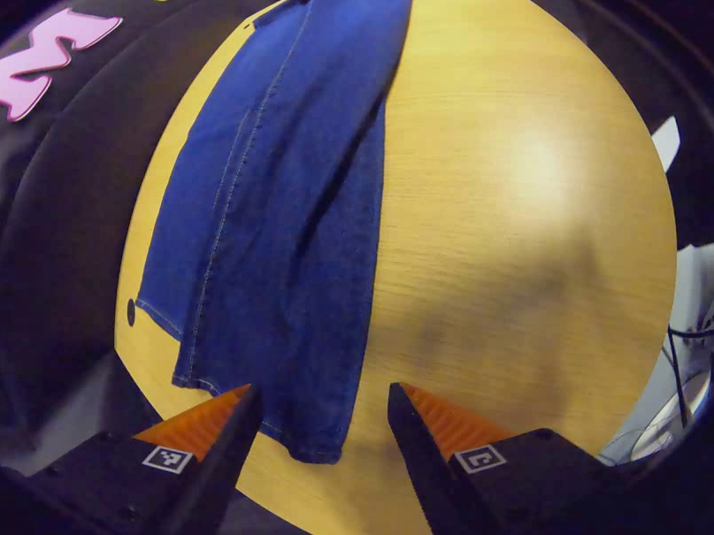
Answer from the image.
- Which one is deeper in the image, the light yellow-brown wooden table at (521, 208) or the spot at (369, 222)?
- the spot at (369, 222)
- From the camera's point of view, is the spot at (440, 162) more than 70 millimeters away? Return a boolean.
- true
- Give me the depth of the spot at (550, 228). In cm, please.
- Roughly 12.2 centimeters from the viewpoint.
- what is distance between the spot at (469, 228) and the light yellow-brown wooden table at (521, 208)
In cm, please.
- approx 3.3 centimeters
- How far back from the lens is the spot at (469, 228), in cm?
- Close to 14.5 centimeters.
